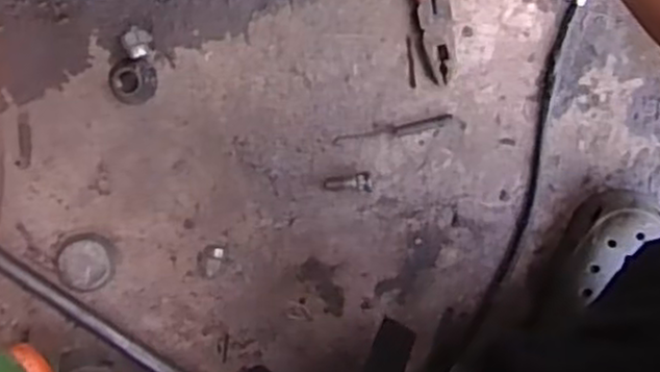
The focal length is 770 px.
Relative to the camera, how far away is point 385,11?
2.192 feet

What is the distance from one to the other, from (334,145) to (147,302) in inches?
8.86

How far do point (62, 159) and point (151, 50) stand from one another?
0.128 meters

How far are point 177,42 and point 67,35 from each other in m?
0.096

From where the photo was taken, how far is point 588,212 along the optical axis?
2.256 ft

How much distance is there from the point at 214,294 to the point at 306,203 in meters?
0.118

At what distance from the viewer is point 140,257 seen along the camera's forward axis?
27.70 inches

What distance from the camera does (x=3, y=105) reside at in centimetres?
67.8

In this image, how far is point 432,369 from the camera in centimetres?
71.6

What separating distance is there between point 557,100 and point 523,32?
68 mm

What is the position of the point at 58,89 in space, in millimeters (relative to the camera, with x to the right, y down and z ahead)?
(-238, -85, 681)

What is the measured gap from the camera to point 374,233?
69.9cm

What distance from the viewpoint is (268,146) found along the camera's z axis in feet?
2.256

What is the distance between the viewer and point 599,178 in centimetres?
69.4

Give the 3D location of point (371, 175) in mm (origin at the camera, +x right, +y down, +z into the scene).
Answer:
(37, -9, 693)

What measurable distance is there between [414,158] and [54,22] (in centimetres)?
33.7

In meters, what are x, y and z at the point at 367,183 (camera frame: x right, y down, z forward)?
(0.034, -0.002, 0.685)

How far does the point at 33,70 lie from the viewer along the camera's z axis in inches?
26.64
